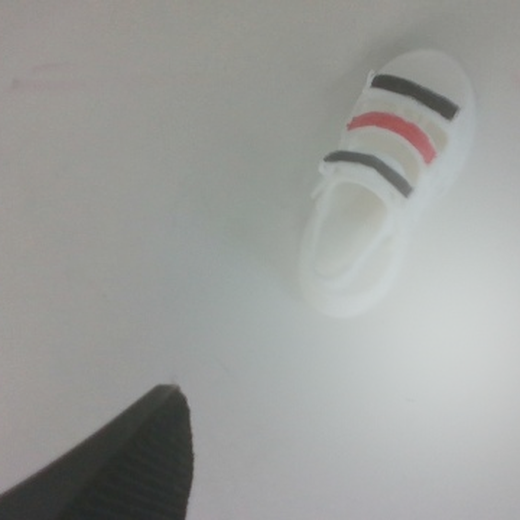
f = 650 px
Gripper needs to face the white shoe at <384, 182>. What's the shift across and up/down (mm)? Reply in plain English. Adjust 8 mm to the right and 12 mm up.
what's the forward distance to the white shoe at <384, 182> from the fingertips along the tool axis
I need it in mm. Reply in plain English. It's 156 mm.
